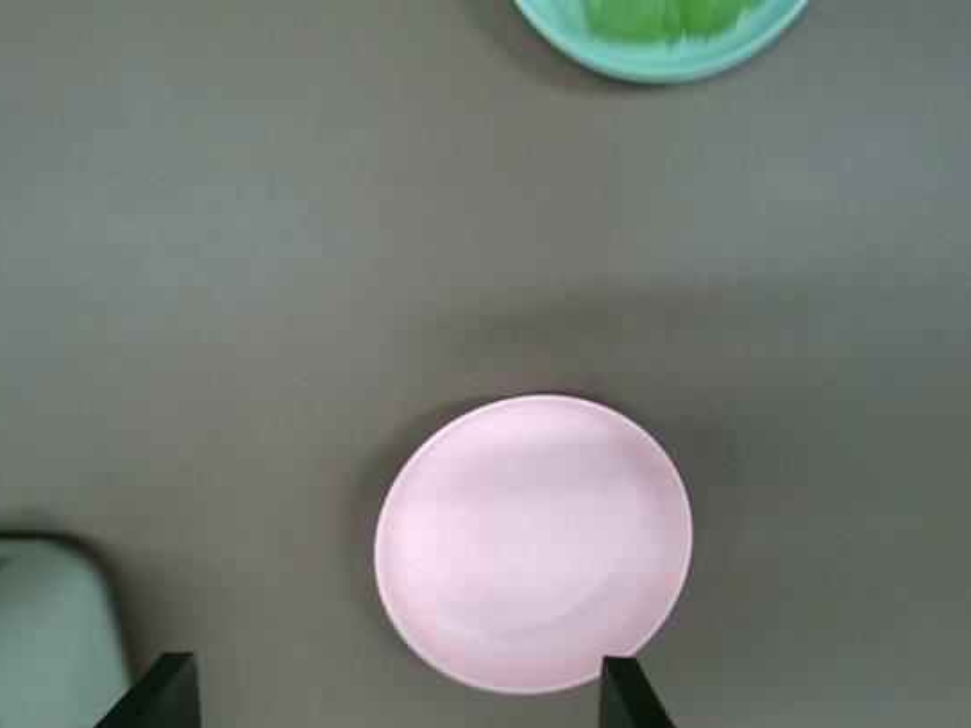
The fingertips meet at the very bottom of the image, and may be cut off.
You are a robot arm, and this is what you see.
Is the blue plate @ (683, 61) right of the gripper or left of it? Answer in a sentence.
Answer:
Relative to the gripper, the blue plate @ (683, 61) is on the right.
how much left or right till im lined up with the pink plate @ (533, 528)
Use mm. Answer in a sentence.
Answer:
Measured left/right from the fingertips, the pink plate @ (533, 528) sits 70 millimetres right.
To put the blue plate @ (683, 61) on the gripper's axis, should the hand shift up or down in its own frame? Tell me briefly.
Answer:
It's up in the gripper's frame.
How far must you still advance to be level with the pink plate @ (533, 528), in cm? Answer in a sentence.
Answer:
The approach depth from the fingertips to the pink plate @ (533, 528) is about 28.7 centimetres.
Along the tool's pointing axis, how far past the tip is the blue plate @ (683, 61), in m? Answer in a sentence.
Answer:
To be level with the blue plate @ (683, 61), the gripper must still advance 0.240 metres.
